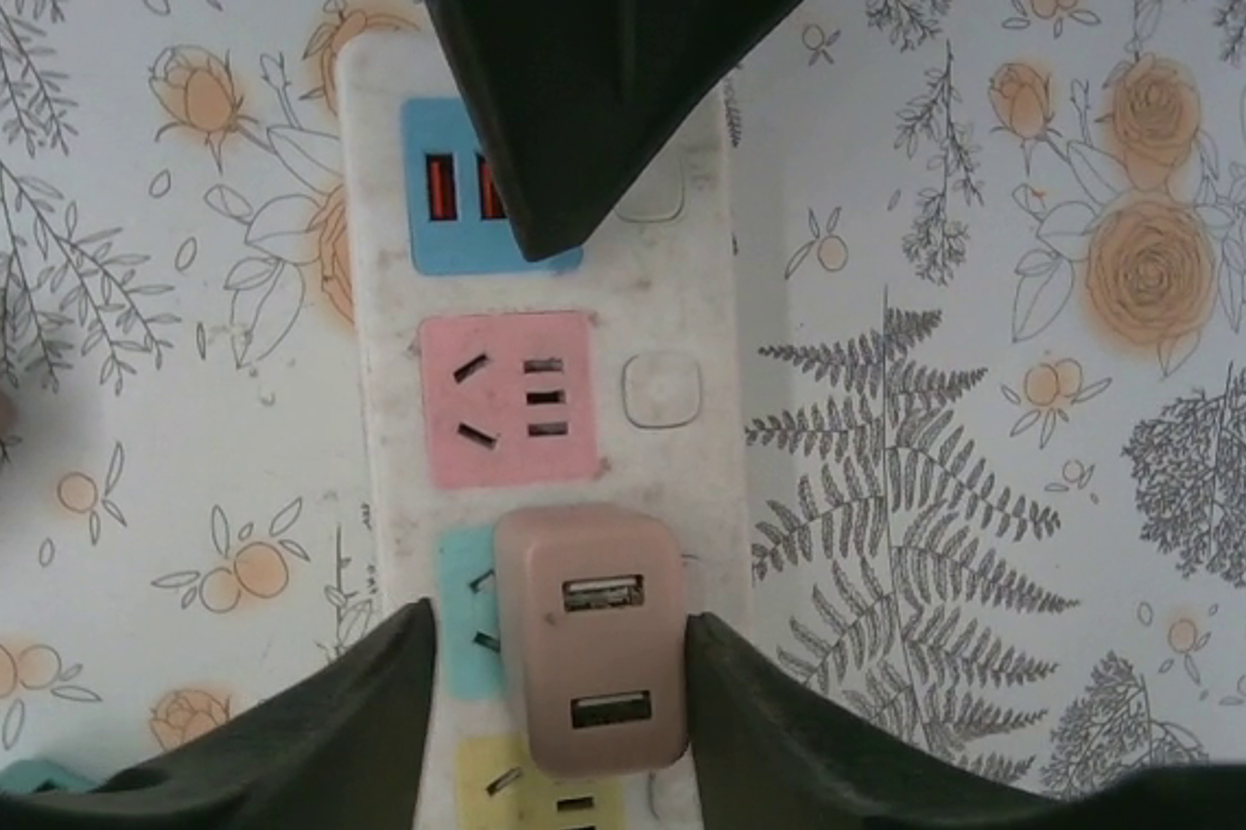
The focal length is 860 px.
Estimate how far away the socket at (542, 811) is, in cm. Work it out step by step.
Physical span ≈ 3.4 cm
Endpoints: (460, 818), (624, 805)
Apparent span = √((624 - 460)² + (818 - 805)²) = 165 px
Distance = focal length × physical span / apparent span = 860 × 3.4 / 165 = 17.7 cm
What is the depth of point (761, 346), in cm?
21.1
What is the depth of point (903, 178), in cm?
21.4
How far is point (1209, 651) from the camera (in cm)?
23.7
